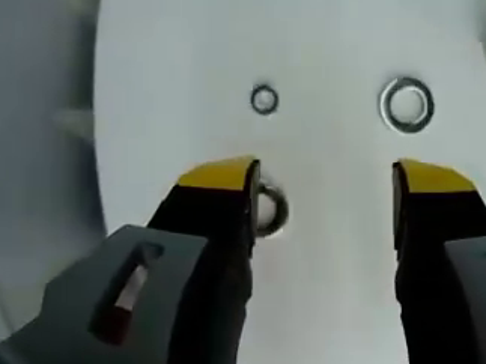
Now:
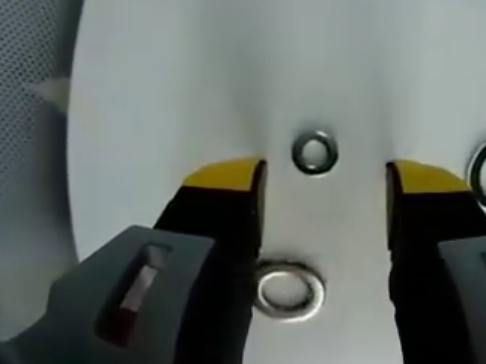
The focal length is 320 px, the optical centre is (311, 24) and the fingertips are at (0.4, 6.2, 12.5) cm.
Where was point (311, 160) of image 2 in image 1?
[262, 102]
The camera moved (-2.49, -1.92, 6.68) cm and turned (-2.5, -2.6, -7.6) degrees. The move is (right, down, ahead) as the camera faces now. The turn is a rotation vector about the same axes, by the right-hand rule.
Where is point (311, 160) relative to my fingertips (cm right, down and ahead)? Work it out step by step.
Same point in image 1: (262, 102)
Lens distortion: small
Without the rotation = (262, 102) rotated by (2.5, 2.6, 7.6) degrees = (268, 81)
Disparity in y = 81 - 160 = -79 px
Pixels from centre = 81 - 24 = 57 px
Depth = (focal length · move down - pixels from centre · move ahead) / disparity = (320 · (-1.92) - 57 · 6.68) / (-79) = (-614.4 - 380.76) / (-79) = -995.16 / (-79) = 12.6 cm
Right of the camera ≈ 0.0 cm
Down from the camera ≈ 5.7 cm
From the fingertips = (right, down, depth) - fingertips = (0.0, 5.7, 12.6) - (0.4, 6.2, 12.5) = (-0.4, -0.5, 0.1) cm
Between the fingers? yes
